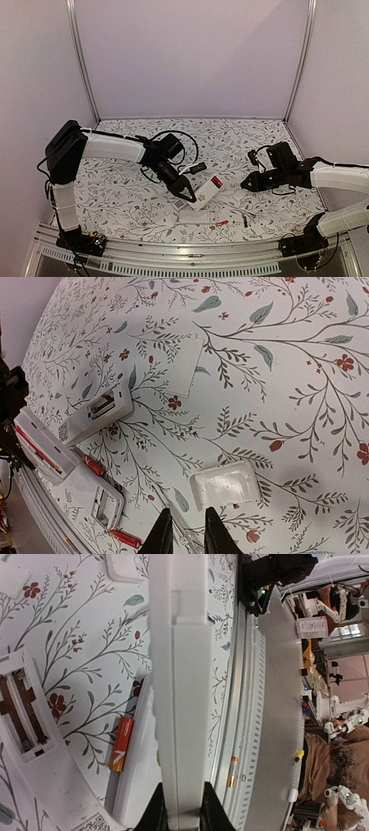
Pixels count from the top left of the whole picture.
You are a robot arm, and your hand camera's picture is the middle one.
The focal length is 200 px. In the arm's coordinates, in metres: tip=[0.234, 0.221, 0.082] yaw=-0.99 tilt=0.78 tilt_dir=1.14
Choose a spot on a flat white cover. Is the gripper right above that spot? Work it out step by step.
Flat white cover: at (184, 367)
Going straight down, the gripper lands at: (227, 490)
Error right in the picture ≈ -0.037 m
Error up in the picture ≈ 0.117 m
Picture right, in the arm's axes = (cos(yaw), sin(yaw)) = (cos(-0.99), sin(-0.99)) = (0.549, -0.836)
Picture up, in the arm's axes = (-sin(yaw), cos(yaw)) = (0.836, 0.549)
Move = error right · picture right + error up · picture up = -0.037 · (0.549, -0.836) + 0.117 · (0.836, 0.549) = (0.077, 0.095) m
Target = tip + move = (0.234, 0.221) + (0.077, 0.095) = (0.311, 0.316) m
Distance to move = √(0.077² + 0.095²) = 0.122 m
Lined up (within 0.02 m)? 0.122 ≥ 0.02, so no
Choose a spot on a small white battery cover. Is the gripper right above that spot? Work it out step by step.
Small white battery cover: at (225, 486)
Going straight down, the gripper lands at: (227, 490)
Error right in the picture ≈ -0.002 m
Error up in the picture ≈ 0.004 m
Picture right, in the arm's axes = (cos(yaw), sin(yaw)) = (cos(-0.99), sin(-0.99)) = (0.549, -0.836)
Picture up, in the arm's axes = (-sin(yaw), cos(yaw)) = (0.836, 0.549)
Move = error right · picture right + error up · picture up = -0.002 · (0.549, -0.836) + 0.004 · (0.836, 0.549) = (0.002, 0.004) m
Target = tip + move = (0.234, 0.221) + (0.002, 0.004) = (0.236, 0.225) m
Distance to move = √(0.002² + 0.004²) = 0.004 m
Lined up (within 0.02 m)? 0.004 < 0.02, so yes
